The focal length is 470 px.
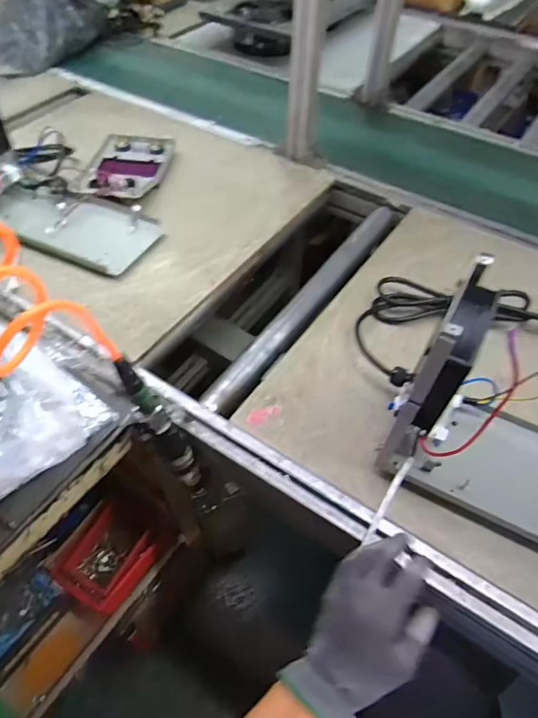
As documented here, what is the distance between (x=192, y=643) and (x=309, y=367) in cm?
89.0

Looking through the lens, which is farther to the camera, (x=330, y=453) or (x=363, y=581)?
(x=330, y=453)

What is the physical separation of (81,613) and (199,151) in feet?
3.18

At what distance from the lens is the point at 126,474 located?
0.83m

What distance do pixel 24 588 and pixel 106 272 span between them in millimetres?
579

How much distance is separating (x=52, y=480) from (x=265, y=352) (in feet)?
1.15

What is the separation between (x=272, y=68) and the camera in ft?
4.77

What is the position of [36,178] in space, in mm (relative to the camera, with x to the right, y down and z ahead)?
(-456, -348, 942)

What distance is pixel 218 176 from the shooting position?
99.8 cm

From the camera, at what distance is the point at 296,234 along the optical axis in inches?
49.11

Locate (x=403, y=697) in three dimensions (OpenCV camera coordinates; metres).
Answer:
(0.146, 0.367, 0.471)

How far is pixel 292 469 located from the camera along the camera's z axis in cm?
57.0

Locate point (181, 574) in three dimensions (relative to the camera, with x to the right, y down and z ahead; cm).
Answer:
(-23.3, 57.1, 116.6)

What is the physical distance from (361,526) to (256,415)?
194mm

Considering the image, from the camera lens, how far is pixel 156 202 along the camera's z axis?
0.90 metres

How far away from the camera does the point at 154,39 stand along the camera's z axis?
4.984ft

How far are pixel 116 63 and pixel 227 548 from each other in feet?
4.66

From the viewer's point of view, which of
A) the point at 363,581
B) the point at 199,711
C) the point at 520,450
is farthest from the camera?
the point at 199,711

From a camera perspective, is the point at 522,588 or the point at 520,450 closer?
the point at 522,588

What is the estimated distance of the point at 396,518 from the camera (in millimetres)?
532

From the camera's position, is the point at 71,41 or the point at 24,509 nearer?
the point at 24,509

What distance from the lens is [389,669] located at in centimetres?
38.4

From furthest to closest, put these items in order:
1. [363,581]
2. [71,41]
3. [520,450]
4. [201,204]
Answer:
1. [71,41]
2. [201,204]
3. [520,450]
4. [363,581]
